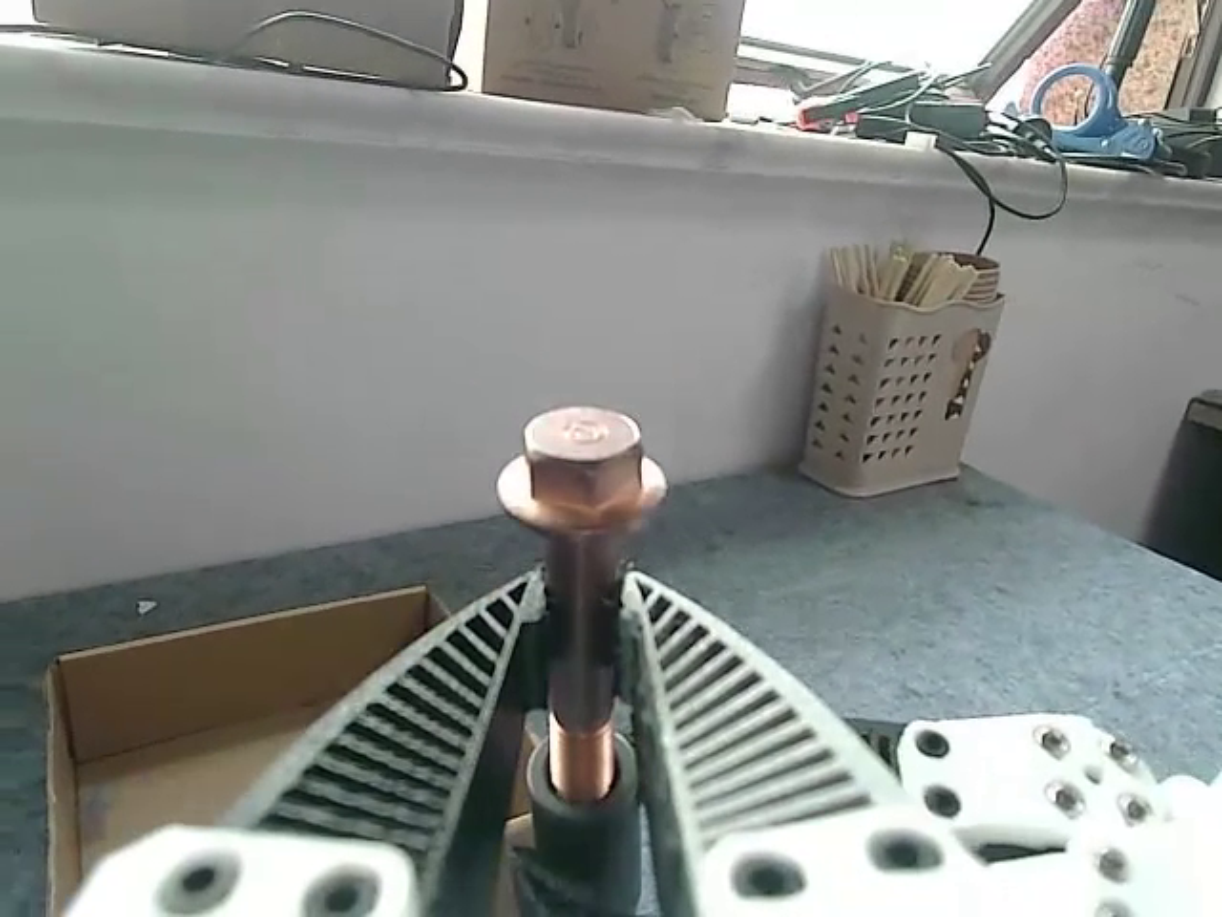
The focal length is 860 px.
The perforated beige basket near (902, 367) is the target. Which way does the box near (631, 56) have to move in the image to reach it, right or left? right
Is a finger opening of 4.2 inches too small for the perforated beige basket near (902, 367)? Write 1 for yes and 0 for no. 1
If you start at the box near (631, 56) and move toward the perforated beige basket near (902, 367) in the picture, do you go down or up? down
